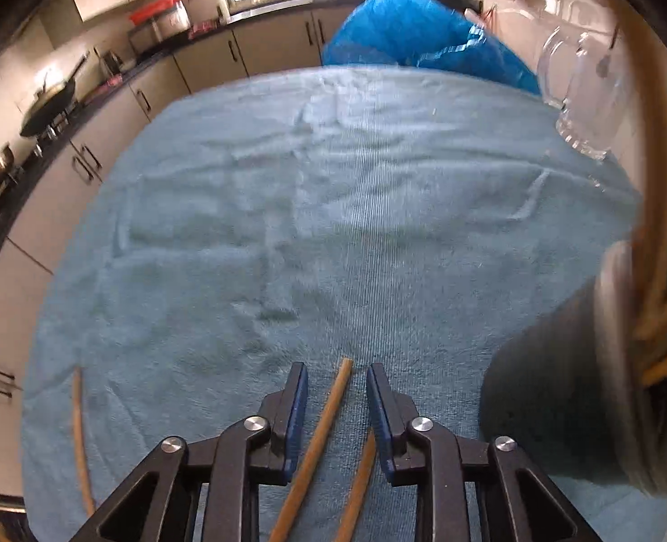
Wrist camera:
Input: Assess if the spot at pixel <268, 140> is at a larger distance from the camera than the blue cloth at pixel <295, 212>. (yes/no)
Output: Yes.
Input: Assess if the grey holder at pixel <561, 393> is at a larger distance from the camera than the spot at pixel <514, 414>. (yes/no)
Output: No.
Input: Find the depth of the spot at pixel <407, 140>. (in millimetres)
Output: 214
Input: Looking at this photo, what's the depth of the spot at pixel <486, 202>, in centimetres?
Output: 17.2
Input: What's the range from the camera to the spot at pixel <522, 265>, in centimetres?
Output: 14.5
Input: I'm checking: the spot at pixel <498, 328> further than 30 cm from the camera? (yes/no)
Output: No.
